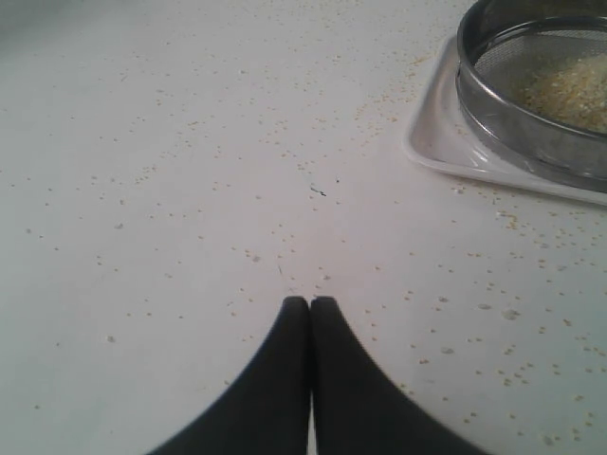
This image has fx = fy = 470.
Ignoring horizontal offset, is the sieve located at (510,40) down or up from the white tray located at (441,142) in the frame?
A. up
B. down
A
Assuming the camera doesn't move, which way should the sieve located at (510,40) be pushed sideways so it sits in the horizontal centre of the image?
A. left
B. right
A
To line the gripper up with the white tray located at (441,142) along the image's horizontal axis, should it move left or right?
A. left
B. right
B
